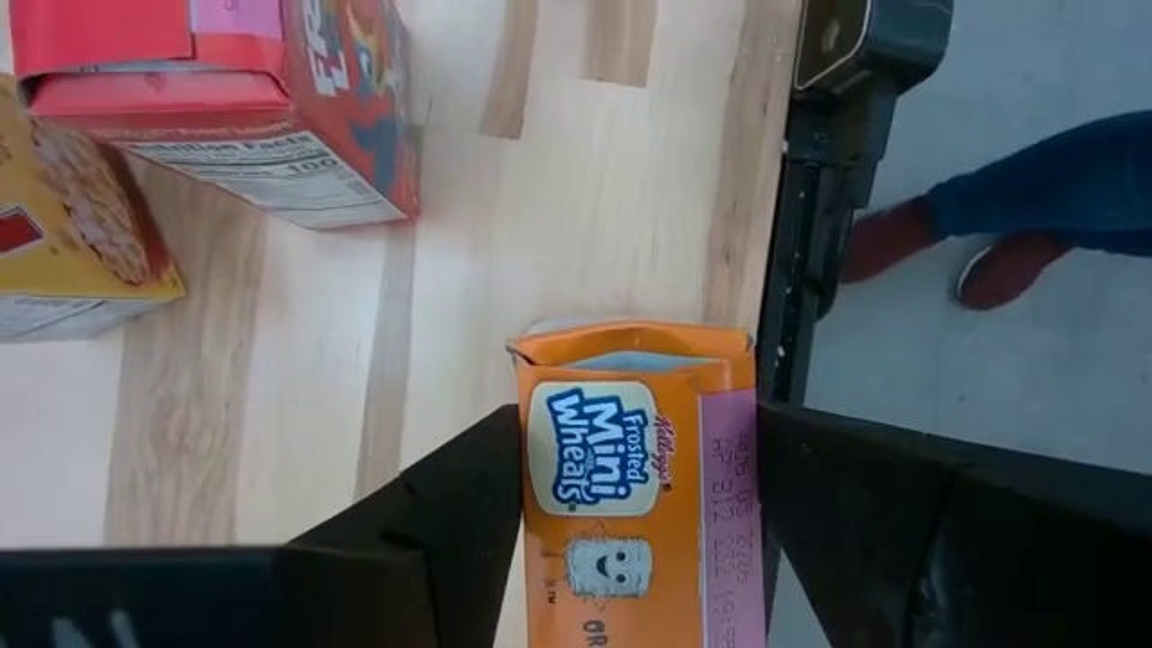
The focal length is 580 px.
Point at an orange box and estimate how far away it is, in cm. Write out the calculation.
Location: (638, 387)
Endpoints: (525, 491), (755, 482)
Span in the image = √((755 - 525)² + (491 - 482)²) = 230 px
Actual span ≈ 3.9 cm
Depth = focal length × actual span / span in the image = 580 × 3.9 / 230 = 9.8 cm
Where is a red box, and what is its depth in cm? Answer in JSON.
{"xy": [245, 90], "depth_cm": 9.6}
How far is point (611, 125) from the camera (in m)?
0.223
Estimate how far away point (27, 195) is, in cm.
15.9
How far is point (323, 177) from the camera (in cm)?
14.0
